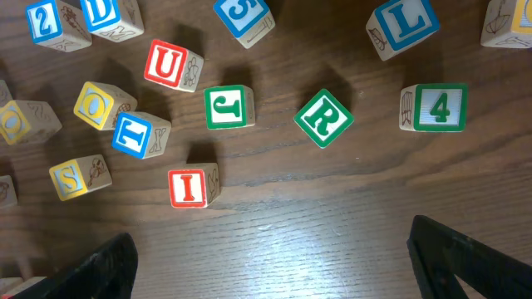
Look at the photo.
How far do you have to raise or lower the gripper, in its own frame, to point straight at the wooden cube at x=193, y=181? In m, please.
down by 0.036 m
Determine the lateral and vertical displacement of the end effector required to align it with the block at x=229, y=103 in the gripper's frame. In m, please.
left by 0.024 m / up by 0.021 m
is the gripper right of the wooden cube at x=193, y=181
yes
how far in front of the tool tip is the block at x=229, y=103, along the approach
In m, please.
0.116 m
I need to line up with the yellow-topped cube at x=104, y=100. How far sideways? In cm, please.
left by 12.6 cm
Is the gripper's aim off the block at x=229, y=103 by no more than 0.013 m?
no
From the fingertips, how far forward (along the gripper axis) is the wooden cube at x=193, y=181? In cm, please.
10.3 cm
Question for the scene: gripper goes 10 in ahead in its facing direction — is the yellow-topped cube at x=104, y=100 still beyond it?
no
